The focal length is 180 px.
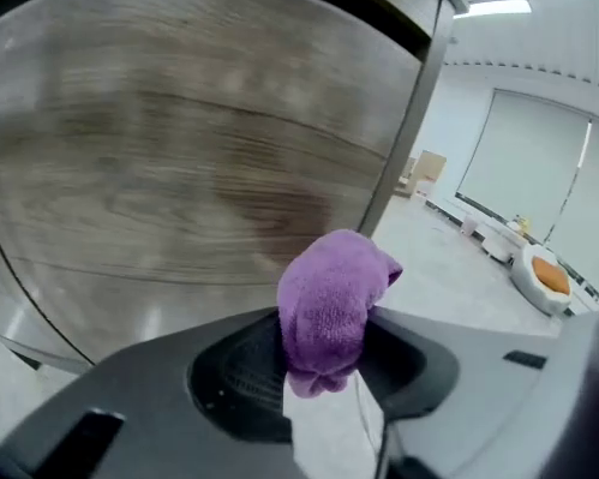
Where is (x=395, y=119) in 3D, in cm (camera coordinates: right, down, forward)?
(6.5, -8.2, 9.8)

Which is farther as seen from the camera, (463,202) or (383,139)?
(463,202)

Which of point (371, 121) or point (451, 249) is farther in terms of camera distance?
point (451, 249)

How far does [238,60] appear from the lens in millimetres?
61

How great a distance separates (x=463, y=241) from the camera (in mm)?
1855

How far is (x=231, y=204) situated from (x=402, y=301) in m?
0.951

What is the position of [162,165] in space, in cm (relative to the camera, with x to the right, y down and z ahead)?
(-7.5, -3.8, 8.1)

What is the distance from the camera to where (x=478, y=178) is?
2.122 meters

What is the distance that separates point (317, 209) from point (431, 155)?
4023mm

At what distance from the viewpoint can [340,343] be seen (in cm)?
7.3

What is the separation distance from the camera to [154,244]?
0.351ft

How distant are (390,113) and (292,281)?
0.122 m

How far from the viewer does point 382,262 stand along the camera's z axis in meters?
0.090

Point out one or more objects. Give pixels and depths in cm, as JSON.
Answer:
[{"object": "bunched purple cloth", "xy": [333, 303], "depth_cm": 7.3}, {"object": "wood-grain cabinet door", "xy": [169, 166], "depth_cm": 8.2}]

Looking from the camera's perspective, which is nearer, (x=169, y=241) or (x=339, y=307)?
(x=339, y=307)

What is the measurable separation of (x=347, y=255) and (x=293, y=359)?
0.194 ft

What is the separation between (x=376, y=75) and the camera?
78mm

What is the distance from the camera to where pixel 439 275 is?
3.530ft
